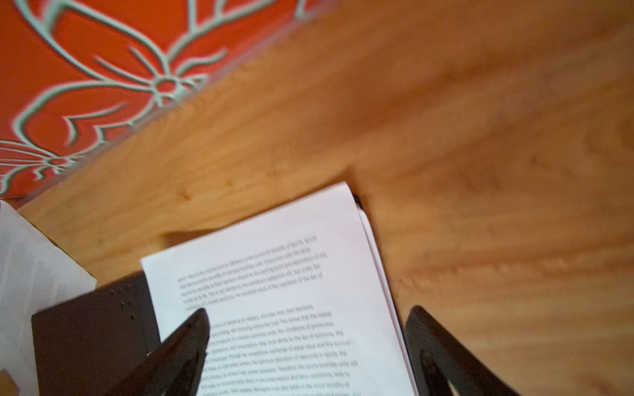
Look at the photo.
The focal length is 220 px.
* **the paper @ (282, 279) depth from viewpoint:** 7.0 inches.
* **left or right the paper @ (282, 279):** Left.
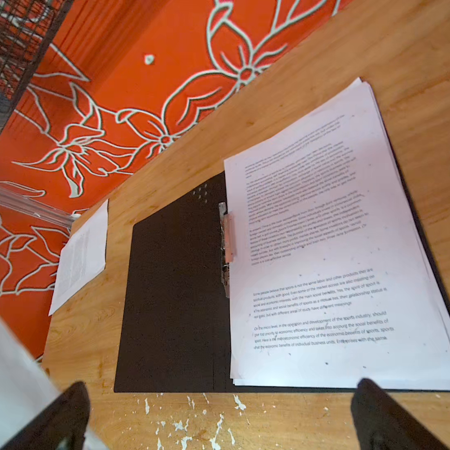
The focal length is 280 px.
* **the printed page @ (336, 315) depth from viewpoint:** 10.6 inches.
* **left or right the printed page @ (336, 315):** Right.
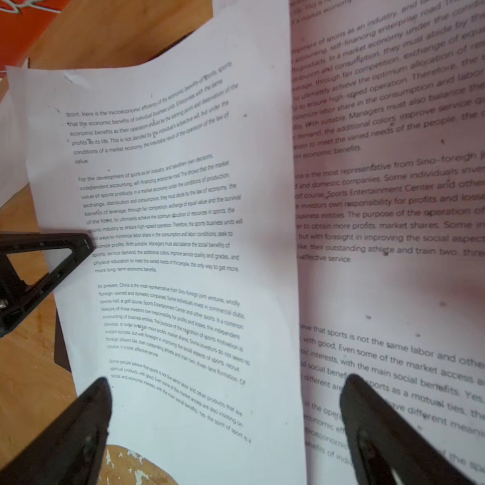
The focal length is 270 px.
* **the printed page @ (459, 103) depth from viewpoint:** 4.7 inches.
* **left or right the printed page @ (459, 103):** Right.
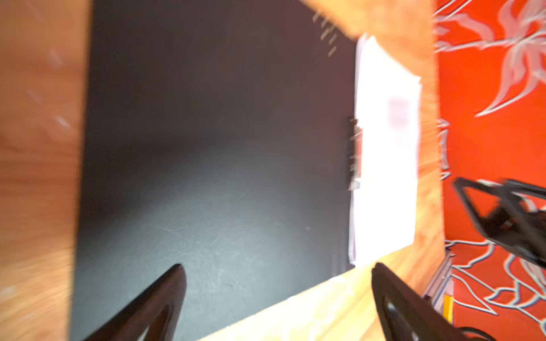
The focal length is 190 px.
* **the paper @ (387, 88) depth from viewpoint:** 13.0 inches.
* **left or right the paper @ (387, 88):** Right.
